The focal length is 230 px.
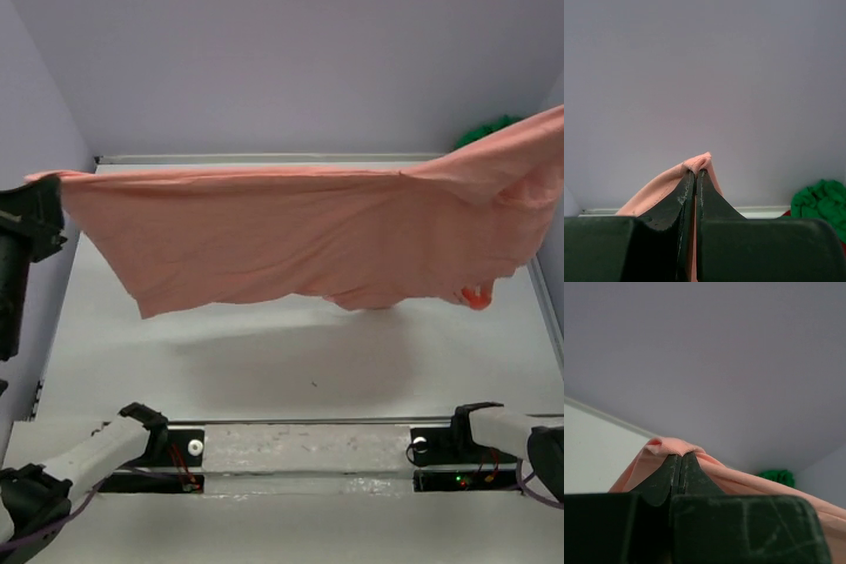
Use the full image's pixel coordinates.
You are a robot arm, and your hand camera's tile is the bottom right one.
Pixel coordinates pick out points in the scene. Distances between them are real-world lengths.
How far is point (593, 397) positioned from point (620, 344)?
24.2cm

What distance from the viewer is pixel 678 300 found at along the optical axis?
24.28 inches

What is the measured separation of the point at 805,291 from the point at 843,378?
1.101 ft

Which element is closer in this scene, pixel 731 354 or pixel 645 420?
pixel 731 354

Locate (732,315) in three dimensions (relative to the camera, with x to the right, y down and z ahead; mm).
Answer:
(77, -299, 647)

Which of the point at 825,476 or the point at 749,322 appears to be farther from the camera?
the point at 825,476

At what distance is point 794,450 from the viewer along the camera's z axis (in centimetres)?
104.4

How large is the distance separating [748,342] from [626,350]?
0.377 m

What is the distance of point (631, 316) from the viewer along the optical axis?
0.643 meters

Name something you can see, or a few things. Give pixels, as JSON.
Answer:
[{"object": "pinched cloth", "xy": [671, 448]}]

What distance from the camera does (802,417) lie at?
0.912m

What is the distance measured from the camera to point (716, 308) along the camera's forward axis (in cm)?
63.4

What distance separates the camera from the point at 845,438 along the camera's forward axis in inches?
39.37

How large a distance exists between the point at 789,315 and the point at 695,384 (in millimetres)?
347

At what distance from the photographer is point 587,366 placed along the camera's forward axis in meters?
0.738

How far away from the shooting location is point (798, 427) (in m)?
0.948

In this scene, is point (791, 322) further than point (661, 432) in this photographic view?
No

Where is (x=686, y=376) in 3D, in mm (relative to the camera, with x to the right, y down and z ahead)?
(-63, -157, 775)
